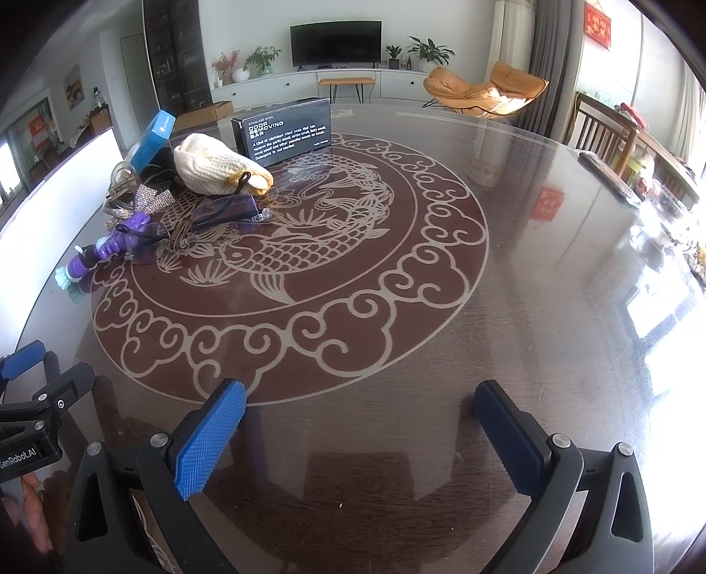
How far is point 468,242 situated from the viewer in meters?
0.178

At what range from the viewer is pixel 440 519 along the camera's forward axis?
82 mm

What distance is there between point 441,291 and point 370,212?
0.277ft

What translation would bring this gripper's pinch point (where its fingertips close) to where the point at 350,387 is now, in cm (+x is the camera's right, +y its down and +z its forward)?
(-0.5, 0.1, -1.0)

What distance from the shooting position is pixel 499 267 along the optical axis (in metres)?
0.164

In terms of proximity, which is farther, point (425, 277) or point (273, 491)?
point (425, 277)

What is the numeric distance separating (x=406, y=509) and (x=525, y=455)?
54mm

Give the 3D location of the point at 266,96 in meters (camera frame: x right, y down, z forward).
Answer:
(-0.920, -2.098, 2.043)

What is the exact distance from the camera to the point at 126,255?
0.553ft

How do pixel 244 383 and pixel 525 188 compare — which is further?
pixel 525 188

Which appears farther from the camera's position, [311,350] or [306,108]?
[306,108]

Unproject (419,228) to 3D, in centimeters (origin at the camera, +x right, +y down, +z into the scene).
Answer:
(4.4, -5.3, 18.5)

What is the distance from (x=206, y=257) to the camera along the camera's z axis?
17.0 cm

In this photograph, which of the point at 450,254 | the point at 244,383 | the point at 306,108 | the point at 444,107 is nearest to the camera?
the point at 244,383

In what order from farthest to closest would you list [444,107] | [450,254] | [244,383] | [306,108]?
[444,107]
[306,108]
[450,254]
[244,383]

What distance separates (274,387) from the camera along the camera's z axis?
0.119m

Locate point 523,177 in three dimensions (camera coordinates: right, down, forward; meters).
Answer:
(0.198, -0.151, 0.257)

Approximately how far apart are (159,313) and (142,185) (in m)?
0.140

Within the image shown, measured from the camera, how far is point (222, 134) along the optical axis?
1.163 feet

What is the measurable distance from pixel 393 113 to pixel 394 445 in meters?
0.479

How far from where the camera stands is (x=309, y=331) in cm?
13.6

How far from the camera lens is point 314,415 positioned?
111 mm

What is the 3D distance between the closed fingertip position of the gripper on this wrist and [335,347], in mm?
19

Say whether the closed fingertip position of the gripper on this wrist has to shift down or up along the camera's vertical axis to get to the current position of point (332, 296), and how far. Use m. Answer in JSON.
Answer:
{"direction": "up", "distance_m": 0.040}

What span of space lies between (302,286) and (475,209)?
0.513ft

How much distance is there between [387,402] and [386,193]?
0.166m

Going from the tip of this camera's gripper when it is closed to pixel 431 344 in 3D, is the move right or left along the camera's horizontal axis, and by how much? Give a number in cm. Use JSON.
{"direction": "right", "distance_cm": 3.6}
